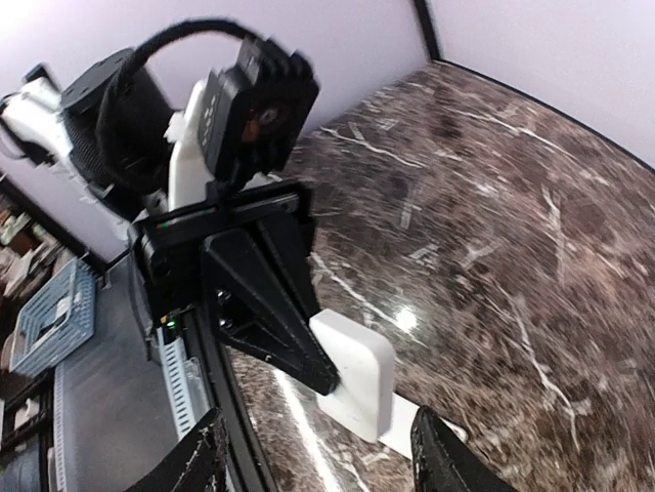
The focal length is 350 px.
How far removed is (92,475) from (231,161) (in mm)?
653

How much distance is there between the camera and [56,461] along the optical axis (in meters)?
0.488

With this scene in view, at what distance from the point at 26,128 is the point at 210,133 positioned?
32.8 cm

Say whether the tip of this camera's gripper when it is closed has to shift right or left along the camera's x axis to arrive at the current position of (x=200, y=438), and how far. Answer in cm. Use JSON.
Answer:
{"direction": "left", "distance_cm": 2.9}

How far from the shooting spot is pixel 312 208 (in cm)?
60.9

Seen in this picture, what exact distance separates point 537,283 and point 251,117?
1.318ft

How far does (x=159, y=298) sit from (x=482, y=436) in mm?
341

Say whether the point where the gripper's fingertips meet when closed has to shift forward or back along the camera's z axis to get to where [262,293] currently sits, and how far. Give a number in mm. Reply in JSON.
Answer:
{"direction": "forward", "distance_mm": 45}

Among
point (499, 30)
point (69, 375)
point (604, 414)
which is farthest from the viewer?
point (69, 375)

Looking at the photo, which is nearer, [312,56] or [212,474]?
[212,474]

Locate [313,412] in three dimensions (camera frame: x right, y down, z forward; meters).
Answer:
(-0.005, 0.203, 0.399)

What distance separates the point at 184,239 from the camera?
14.2 cm

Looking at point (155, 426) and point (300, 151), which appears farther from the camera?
point (300, 151)

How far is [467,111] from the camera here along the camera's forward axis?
1.991 ft

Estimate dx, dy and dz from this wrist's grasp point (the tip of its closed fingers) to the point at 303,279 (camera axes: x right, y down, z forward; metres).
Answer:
(-0.006, -0.038, 0.054)

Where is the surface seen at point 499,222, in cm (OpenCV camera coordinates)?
(25.4, -3.3, 44.5)

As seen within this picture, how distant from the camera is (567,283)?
357mm

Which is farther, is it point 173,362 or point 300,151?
point 300,151

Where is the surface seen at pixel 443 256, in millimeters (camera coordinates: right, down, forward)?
(170, 13, 455)

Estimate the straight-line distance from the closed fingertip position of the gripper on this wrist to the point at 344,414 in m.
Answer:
0.046

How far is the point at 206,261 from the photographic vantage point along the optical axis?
14.7 centimetres

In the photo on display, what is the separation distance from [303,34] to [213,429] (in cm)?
76.2

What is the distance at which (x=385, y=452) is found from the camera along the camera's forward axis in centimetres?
33.8

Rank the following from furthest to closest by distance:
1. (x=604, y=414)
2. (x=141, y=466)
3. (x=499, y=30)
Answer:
(x=499, y=30) → (x=141, y=466) → (x=604, y=414)

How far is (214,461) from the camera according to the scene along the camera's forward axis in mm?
78

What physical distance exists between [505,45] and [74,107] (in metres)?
0.738

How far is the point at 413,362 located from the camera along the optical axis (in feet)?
1.273
